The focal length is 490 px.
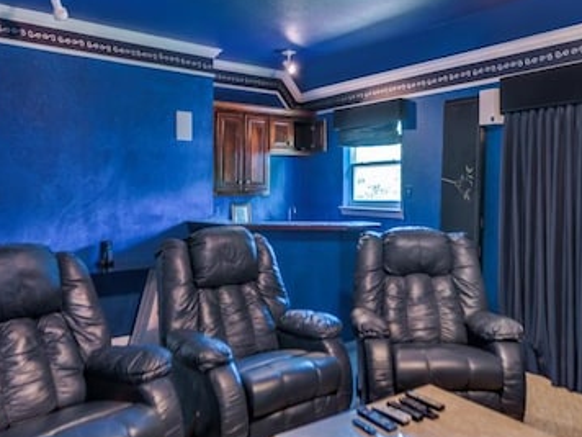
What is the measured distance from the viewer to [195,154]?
4923 mm

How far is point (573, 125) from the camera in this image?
348 cm

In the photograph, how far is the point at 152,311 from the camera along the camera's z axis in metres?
4.46

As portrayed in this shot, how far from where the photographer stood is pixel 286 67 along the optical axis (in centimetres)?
561

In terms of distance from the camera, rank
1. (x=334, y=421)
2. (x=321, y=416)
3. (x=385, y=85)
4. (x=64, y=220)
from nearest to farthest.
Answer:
(x=334, y=421) < (x=321, y=416) < (x=64, y=220) < (x=385, y=85)

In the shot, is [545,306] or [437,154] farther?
[437,154]

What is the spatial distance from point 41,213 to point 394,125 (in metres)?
3.36

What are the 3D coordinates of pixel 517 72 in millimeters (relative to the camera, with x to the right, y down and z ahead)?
(1825, -1179, 3833)

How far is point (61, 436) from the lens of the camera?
77.3 inches

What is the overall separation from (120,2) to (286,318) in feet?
8.93

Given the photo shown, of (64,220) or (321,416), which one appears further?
(64,220)

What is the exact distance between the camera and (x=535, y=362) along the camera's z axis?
3.84 m

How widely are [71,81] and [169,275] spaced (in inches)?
89.6

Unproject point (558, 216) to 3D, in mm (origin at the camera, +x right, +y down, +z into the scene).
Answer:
(1970, -23, 3599)

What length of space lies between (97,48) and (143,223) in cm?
164

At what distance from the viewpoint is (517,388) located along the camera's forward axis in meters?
2.86

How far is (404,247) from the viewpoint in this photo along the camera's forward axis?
3470mm

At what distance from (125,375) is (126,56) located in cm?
323

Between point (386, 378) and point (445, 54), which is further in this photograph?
point (445, 54)

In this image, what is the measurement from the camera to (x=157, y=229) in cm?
476

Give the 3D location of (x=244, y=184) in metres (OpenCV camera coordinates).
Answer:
(-0.52, -0.41, 5.58)

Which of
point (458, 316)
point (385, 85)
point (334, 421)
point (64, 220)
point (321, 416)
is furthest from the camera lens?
point (385, 85)

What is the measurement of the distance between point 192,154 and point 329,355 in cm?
281
